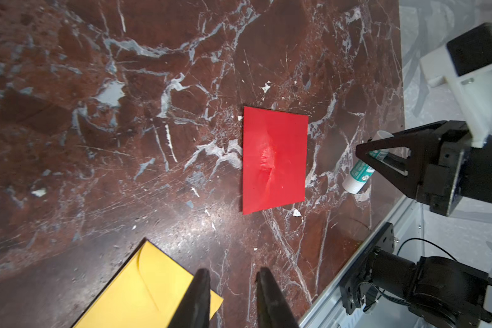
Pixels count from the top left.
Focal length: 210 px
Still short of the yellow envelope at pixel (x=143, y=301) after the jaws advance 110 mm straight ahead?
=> no
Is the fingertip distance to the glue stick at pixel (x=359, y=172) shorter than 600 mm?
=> yes
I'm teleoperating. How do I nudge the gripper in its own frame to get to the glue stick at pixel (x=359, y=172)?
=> right: 171 mm, down: 54 mm and forward: 185 mm
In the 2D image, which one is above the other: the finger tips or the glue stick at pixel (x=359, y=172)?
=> the glue stick at pixel (x=359, y=172)
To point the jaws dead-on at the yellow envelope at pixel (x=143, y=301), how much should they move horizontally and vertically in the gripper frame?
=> left: 76 mm and down: 91 mm
